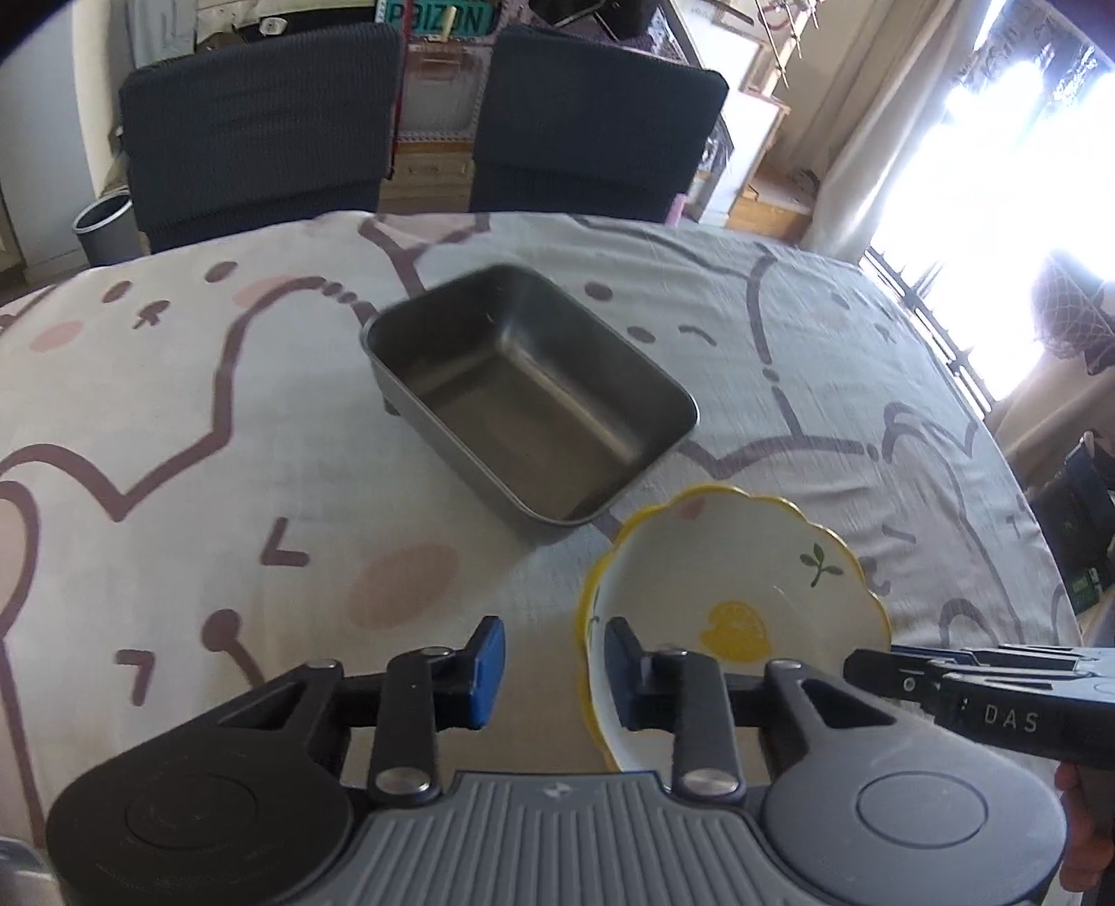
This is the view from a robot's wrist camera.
| farther target (the yellow-rimmed bowl, the metal tray near (528, 394)) | The metal tray. |
| the metal tray near (528, 394)_width | 0.137m. |
| the yellow-rimmed bowl near (725, 573) → the metal tray near (528, 394) length | 0.136m. |
